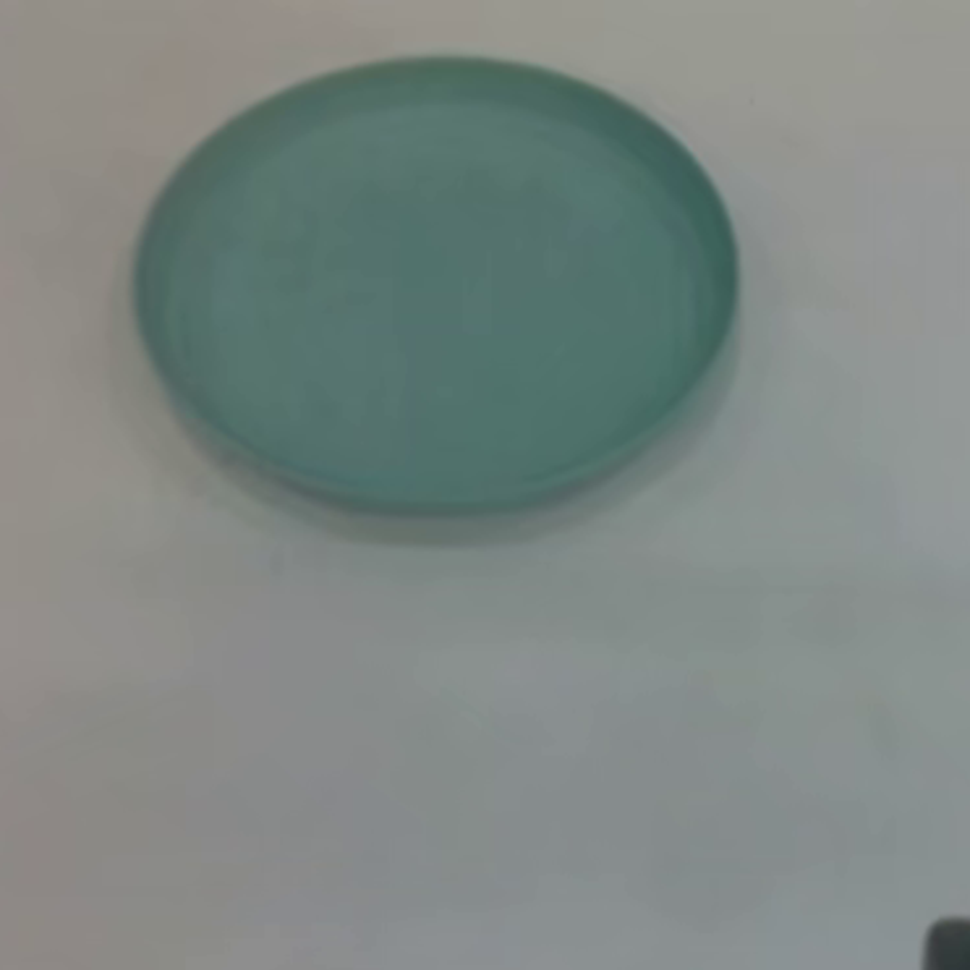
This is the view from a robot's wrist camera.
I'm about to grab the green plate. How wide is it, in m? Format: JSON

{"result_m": 0.206}

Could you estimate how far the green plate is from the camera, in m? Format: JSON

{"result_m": 0.563}

